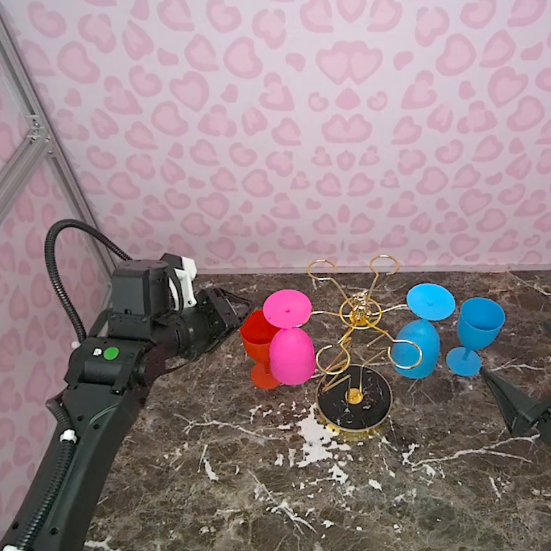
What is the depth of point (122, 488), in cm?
88.2
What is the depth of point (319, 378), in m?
1.020
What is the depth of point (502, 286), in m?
1.203
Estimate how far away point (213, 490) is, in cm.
88.1
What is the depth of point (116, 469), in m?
0.903
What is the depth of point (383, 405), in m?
0.976
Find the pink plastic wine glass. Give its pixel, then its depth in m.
(292, 363), 0.866 m
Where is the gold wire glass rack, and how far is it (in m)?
(353, 396), 0.974 m
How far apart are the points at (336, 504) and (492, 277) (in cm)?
69.3
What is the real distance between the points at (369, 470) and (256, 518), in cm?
22.2
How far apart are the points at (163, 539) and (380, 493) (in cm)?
38.6
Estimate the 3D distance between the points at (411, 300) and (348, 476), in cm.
35.9
